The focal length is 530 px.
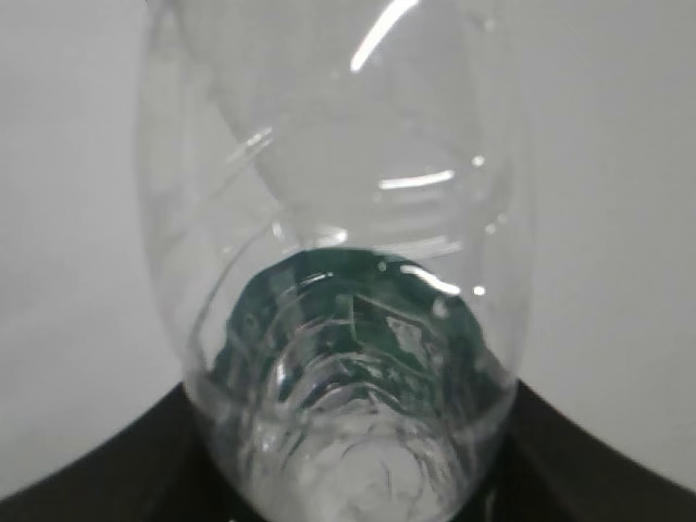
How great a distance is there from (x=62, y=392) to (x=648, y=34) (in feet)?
1.37

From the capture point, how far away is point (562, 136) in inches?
15.70

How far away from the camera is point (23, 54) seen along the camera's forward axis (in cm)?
34.5

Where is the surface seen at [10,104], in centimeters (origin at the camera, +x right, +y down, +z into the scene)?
(-20.1, -8.1, 31.8)

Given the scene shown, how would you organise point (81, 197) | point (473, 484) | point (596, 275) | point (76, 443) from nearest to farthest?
point (473, 484) → point (76, 443) → point (81, 197) → point (596, 275)

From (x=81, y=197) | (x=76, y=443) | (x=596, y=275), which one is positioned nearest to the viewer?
(x=76, y=443)

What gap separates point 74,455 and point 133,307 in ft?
0.30

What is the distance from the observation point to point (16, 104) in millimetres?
322

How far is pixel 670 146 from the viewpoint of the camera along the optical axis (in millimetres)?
381

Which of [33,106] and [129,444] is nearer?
[129,444]

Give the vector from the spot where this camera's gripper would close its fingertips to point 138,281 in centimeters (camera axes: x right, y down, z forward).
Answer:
(-13.0, -0.1, 21.0)

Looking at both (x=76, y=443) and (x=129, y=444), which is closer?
(x=129, y=444)

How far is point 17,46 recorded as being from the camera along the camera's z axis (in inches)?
13.59

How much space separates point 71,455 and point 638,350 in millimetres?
403

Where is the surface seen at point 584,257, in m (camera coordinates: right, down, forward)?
(0.184, 0.012, 0.421)

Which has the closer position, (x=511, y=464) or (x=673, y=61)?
(x=511, y=464)

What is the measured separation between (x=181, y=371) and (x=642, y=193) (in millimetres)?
344

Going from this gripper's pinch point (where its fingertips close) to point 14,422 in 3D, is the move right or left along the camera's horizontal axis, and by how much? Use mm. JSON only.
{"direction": "left", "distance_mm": 146}

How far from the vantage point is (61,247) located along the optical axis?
0.983 ft

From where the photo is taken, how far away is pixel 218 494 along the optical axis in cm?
9.2

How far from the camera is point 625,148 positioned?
39.0cm

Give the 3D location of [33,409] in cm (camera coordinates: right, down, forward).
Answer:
(-14.4, 7.6, 24.4)

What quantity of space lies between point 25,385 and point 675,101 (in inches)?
16.81

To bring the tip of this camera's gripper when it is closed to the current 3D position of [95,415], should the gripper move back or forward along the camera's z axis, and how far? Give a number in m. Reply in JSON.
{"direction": "forward", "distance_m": 0.147}

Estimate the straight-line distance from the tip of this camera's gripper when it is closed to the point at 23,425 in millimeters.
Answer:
193

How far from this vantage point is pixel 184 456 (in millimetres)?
75

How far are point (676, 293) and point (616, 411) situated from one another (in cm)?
11.4
